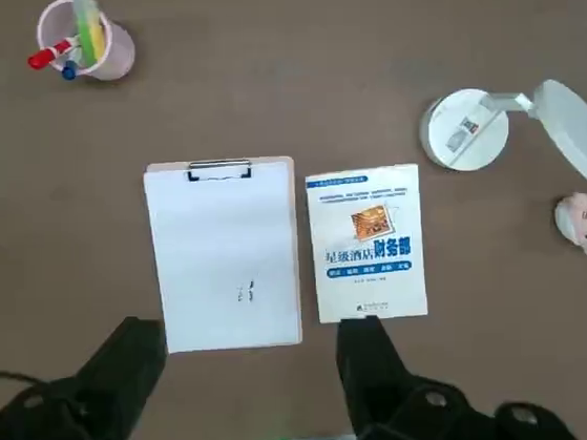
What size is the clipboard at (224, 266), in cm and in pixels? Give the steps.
Physical size ≈ 30.9 cm
Opposite edges: (217, 160), (230, 348)
Apparent size = sqrt((230 - 217)^2 + (348 - 160)^2) = 188 px
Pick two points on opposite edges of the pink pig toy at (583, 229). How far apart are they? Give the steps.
Physical size ≈ 8.4 cm
Opposite edges: (583, 194), (583, 249)
Apparent size = 249 - 194 = 55 px
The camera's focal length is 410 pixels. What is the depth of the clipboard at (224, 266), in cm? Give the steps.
Depth = focal length * physical size / apparent size = 410 * 30.9 / 188 = 67.4 cm
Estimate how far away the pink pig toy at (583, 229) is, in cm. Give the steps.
Depth = focal length * physical size / apparent size = 410 * 8.4 / 55 = 62.6 cm
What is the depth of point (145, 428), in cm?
69.5
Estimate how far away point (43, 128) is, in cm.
60.7
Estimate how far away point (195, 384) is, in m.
0.682
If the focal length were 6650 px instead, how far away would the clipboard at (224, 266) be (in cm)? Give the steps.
Depth = focal length * physical size / apparent size = 6650 * 30.9 / 188 = 1093.0 cm
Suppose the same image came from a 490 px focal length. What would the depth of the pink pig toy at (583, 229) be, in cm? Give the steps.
Depth = focal length * physical size / apparent size = 490 * 8.4 / 55 = 74.8 cm
